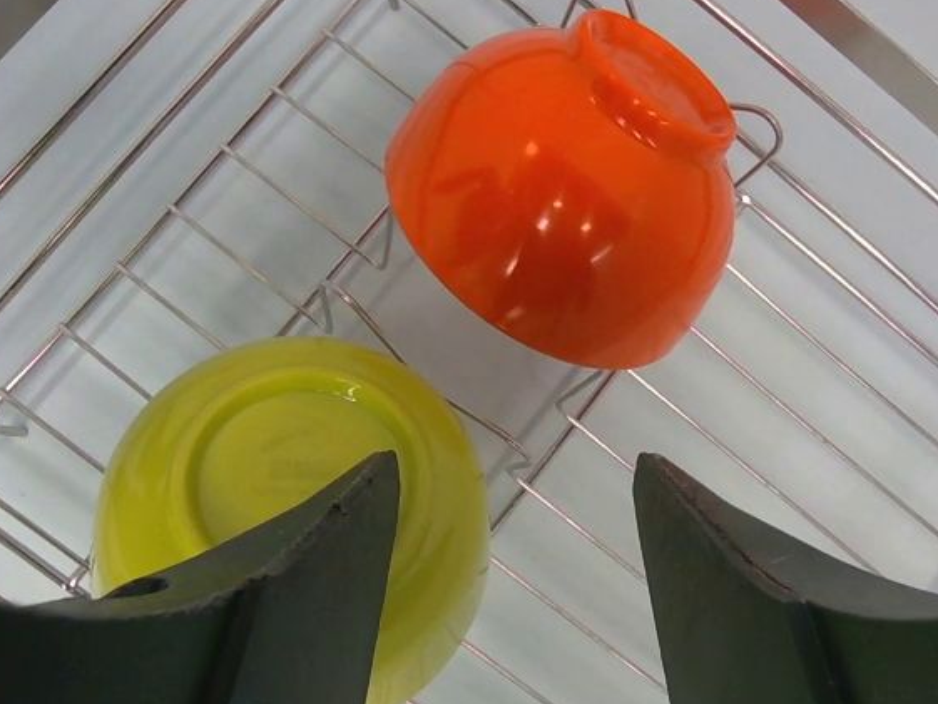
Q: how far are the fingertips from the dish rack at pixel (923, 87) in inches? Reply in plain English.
From the end effector fingertips to the dish rack at pixel (923, 87) it is 6.3 inches.

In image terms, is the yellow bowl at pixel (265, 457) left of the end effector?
Yes.

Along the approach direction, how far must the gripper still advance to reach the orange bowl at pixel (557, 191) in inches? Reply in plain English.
For the fingertips to be even with the orange bowl at pixel (557, 191), the arm must advance 2.4 inches.

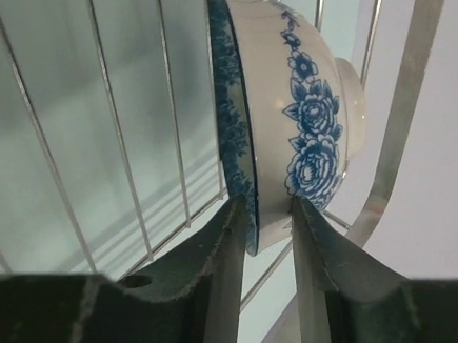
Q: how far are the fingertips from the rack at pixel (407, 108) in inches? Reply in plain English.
From the end effector fingertips to the rack at pixel (407, 108) it is 5.0 inches.

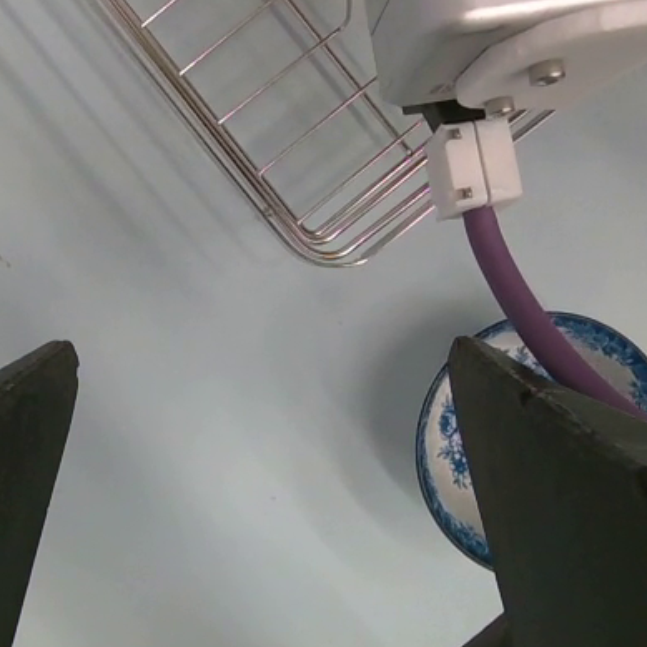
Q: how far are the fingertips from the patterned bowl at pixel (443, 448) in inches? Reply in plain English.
From the end effector fingertips to the patterned bowl at pixel (443, 448) it is 7.6 inches.

